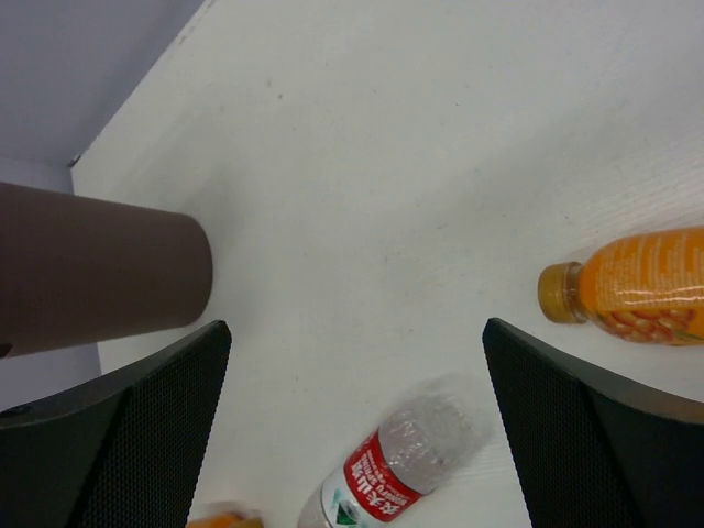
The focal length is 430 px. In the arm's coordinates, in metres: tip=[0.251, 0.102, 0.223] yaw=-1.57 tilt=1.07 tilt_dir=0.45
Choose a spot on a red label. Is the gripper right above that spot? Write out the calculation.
Red label: at (380, 492)
Going straight down, the gripper lands at: (541, 302)
Gap right in the picture ≈ -0.101 m
Gap up in the picture ≈ -0.144 m
Picture right, in the arm's axes = (cos(yaw), sin(yaw)) = (cos(-1.57), sin(-1.57)) = (0.001, -1.000)
Picture up, in the arm's axes = (-sin(yaw), cos(yaw)) = (1.000, 0.001)
Move = gap right × picture right + gap up × picture up = -0.101 × (0.001, -1.000) + (-0.144) × (1.000, 0.001) = (-0.144, 0.101) m
Target = tip + move = (0.251, 0.102) + (-0.144, 0.101) = (0.107, 0.203) m
Length of the move = √((-0.144)² + 0.101²) = 0.176 m
Lined up (within 0.02 m)? 0.176 ≥ 0.02, so no
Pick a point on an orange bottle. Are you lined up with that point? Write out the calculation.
Orange bottle: at (639, 288)
Going straight down, the gripper lands at: (541, 302)
Gap right in the picture ≈ 0.068 m
Gap up in the picture ≈ 0.011 m
Picture right, in the arm's axes = (cos(yaw), sin(yaw)) = (cos(-1.57), sin(-1.57)) = (0.001, -1.000)
Picture up, in the arm's axes = (-sin(yaw), cos(yaw)) = (1.000, 0.001)
Move = gap right × picture right + gap up × picture up = 0.068 × (0.001, -1.000) + 0.011 × (1.000, 0.001) = (0.011, -0.068) m
Target = tip + move = (0.251, 0.102) + (0.011, -0.068) = (0.262, 0.034) m
Length of the move = √(0.011² + (-0.068)²) = 0.069 m
Lined up (within 0.02 m)? 0.069 ≥ 0.02, so no
